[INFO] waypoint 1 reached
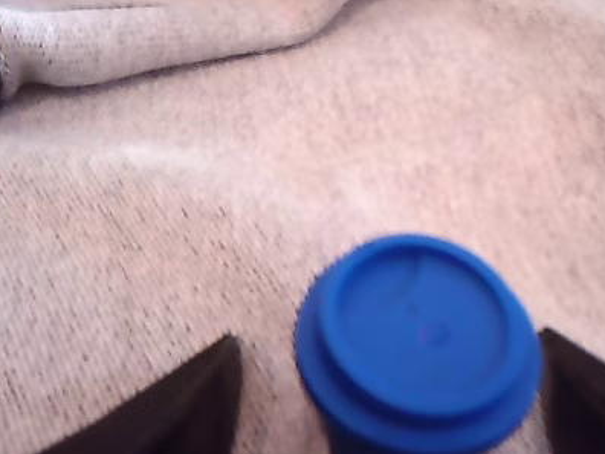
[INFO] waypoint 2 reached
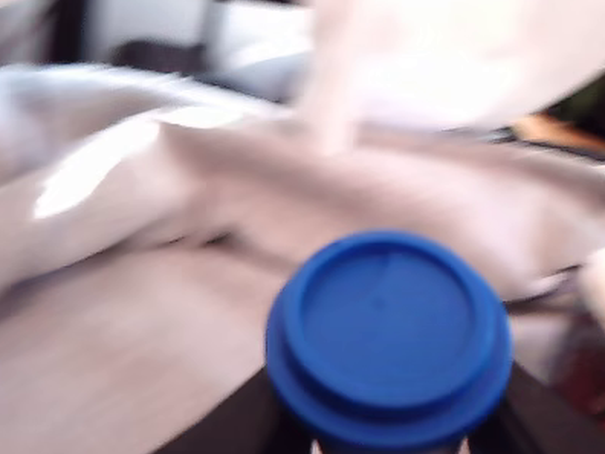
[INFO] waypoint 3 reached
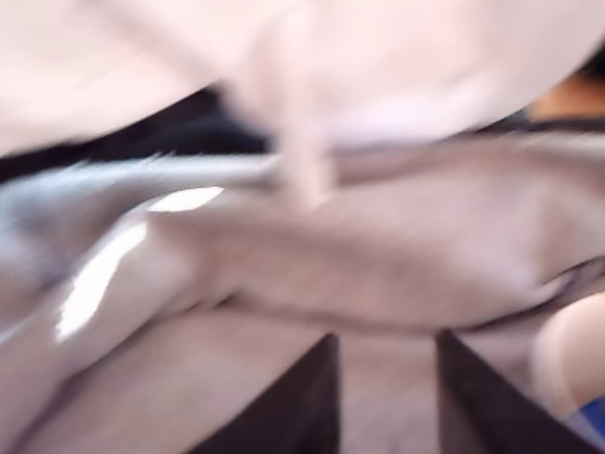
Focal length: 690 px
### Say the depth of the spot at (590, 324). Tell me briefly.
25.0 centimeters or so.

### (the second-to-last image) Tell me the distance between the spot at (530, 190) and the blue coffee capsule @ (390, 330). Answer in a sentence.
I get 30.8 centimeters.

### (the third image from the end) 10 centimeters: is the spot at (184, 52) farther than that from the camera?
Yes.

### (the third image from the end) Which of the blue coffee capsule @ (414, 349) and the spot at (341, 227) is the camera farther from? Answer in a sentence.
That would be the spot at (341, 227).

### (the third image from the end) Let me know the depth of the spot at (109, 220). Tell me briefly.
16.2 centimeters or so.

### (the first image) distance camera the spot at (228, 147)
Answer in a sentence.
I'd say 18.2 centimeters.

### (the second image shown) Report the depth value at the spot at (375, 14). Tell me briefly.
28.8 centimeters, roughly.

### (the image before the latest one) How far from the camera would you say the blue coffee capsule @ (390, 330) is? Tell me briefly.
Roughly 9.5 centimeters from the viewpoint.

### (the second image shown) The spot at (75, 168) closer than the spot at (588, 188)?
Yes.

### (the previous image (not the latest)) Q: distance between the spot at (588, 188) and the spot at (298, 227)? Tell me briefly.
Somewhere around 19.3 centimeters.

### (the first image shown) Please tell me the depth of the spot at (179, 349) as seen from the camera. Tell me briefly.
Depth: 13.9 centimeters.

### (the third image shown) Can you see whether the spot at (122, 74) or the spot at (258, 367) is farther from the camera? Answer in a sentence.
The spot at (258, 367) is more distant.

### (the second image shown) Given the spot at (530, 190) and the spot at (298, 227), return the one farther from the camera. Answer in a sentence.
The spot at (530, 190) sits farther back.

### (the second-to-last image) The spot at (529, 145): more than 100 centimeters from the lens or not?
No.

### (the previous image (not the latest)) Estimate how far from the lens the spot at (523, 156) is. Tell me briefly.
About 39.7 centimeters.

